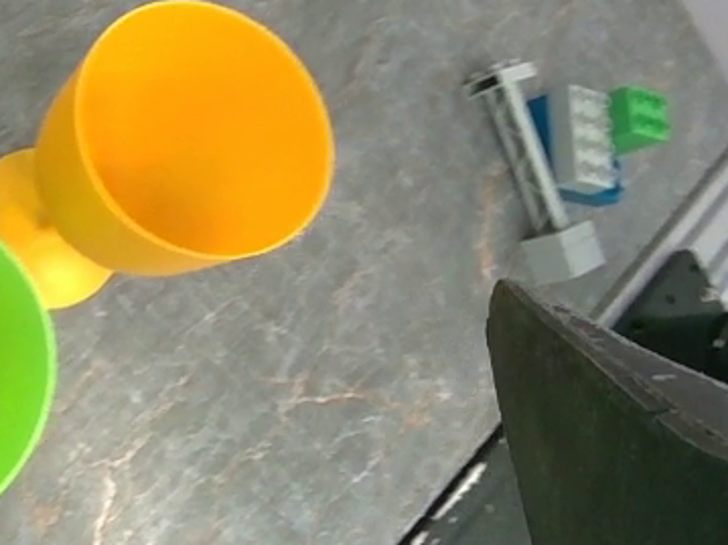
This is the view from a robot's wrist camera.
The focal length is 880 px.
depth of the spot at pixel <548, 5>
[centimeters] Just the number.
62.7

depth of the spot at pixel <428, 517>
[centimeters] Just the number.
49.8

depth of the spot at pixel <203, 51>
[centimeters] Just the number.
27.8

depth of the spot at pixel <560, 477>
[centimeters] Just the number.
12.4

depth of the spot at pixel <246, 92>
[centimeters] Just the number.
28.8

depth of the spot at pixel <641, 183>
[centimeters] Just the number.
65.7

